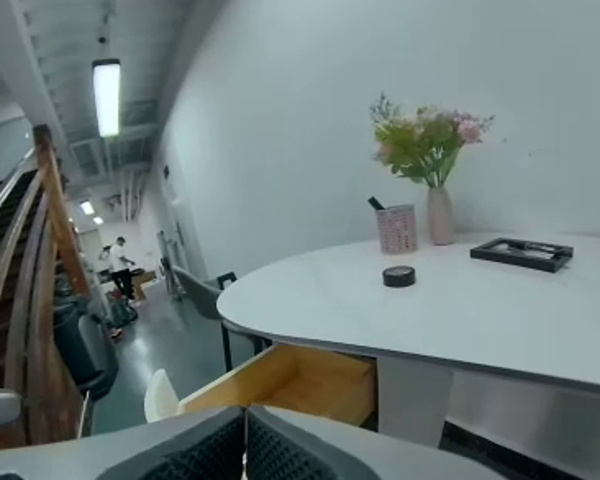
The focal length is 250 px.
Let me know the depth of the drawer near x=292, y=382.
about 51.9 centimeters
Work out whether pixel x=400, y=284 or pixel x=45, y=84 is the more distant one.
pixel x=45, y=84
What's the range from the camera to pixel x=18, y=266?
about 83.1 centimeters
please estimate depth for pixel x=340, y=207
about 100.7 centimeters
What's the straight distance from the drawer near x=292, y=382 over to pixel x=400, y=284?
about 33.9 centimeters
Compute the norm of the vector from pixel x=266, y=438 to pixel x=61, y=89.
about 309.3 centimeters
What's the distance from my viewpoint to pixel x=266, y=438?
about 7.9 centimeters
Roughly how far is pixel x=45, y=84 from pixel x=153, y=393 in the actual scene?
about 286.6 centimeters
